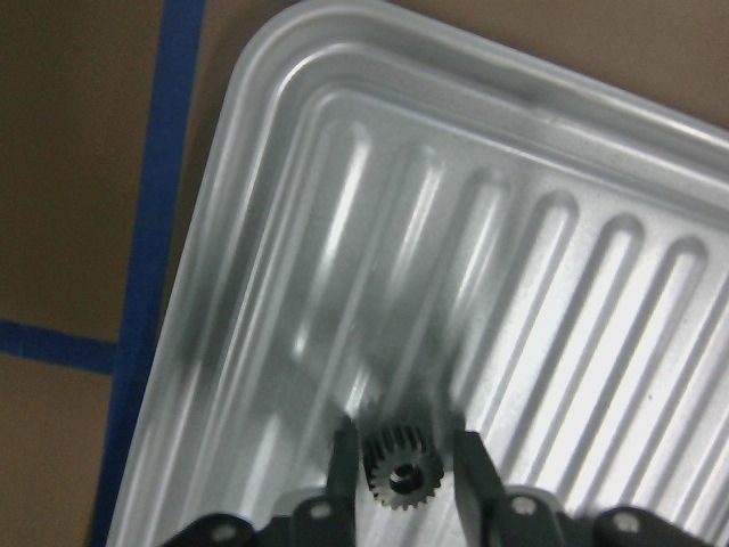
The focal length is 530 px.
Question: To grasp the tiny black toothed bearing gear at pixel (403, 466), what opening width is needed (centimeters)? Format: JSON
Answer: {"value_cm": 2.1}

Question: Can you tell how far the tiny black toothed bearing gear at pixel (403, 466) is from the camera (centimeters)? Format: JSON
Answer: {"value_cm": 15.1}

